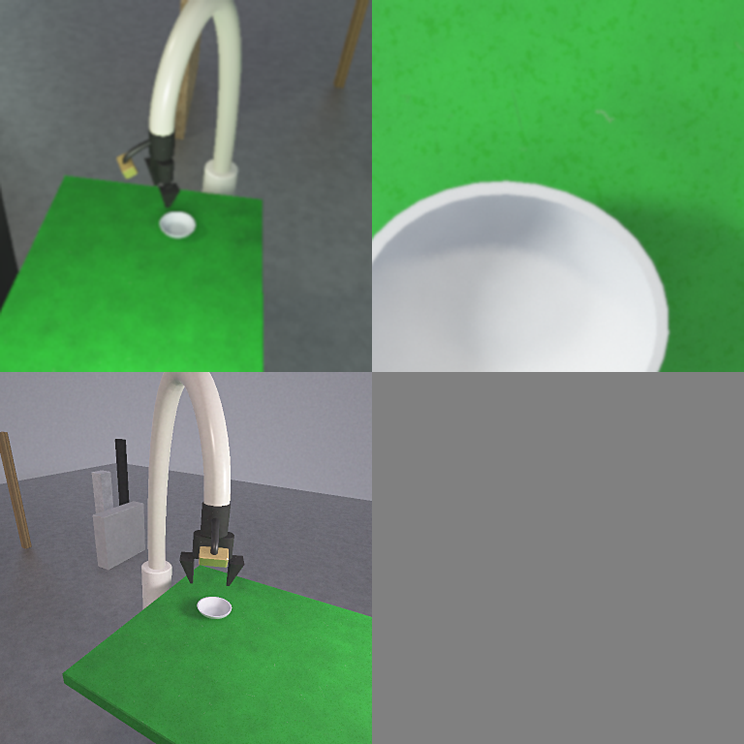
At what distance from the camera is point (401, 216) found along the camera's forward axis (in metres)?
0.19

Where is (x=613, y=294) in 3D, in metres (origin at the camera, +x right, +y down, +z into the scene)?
(0.015, 0.030, 0.215)

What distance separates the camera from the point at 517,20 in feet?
0.64

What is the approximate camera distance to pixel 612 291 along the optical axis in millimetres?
215

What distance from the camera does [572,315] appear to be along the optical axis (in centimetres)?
22.1

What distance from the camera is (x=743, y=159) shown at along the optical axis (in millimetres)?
208

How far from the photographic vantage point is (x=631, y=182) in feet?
0.69

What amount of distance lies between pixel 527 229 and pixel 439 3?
0.06 m

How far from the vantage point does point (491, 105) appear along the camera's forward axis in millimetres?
202

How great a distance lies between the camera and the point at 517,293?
0.716 ft

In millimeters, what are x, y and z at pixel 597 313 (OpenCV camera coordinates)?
(11, 36, 220)

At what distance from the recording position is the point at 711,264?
0.22 metres

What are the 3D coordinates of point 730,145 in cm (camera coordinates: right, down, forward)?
(4.5, -1.1, 20.7)
